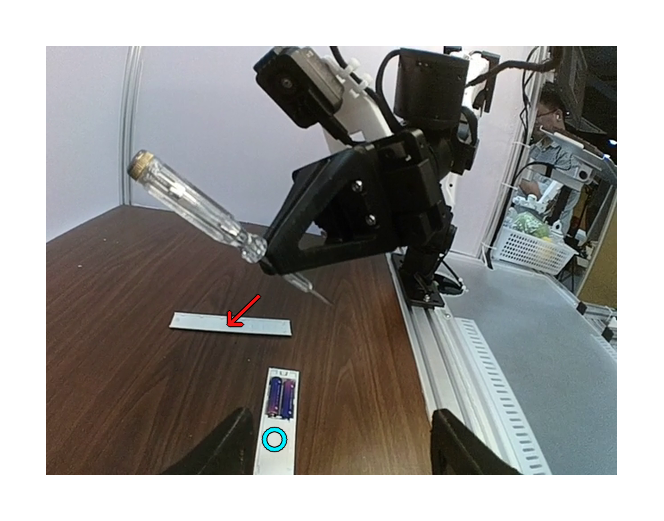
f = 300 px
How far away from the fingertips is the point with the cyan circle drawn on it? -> 5.8 inches
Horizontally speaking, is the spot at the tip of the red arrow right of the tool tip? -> no
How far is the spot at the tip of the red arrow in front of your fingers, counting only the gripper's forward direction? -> 8.9 inches
